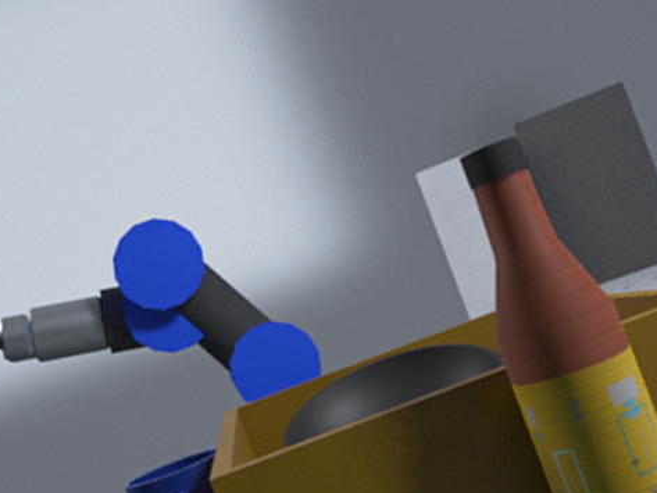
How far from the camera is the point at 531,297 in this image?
0.461 m

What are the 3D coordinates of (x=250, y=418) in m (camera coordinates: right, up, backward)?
(-0.073, -0.161, -0.879)

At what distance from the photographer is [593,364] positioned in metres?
0.452

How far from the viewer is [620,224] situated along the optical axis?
2.155m

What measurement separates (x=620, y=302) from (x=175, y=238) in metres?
0.459

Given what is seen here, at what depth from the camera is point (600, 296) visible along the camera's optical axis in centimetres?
46.5

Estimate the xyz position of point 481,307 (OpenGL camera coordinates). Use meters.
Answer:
(0.341, -0.137, -2.146)

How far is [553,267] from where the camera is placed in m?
0.464

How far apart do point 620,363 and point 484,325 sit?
1.476 feet

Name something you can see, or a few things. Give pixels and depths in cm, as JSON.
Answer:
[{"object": "bottle", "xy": [585, 402], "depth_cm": 45.1}]

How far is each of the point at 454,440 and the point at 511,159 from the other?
0.151m

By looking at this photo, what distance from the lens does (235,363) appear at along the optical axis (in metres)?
0.942

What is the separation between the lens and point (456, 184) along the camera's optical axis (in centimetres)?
215.0

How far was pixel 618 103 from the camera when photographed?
2.149 m
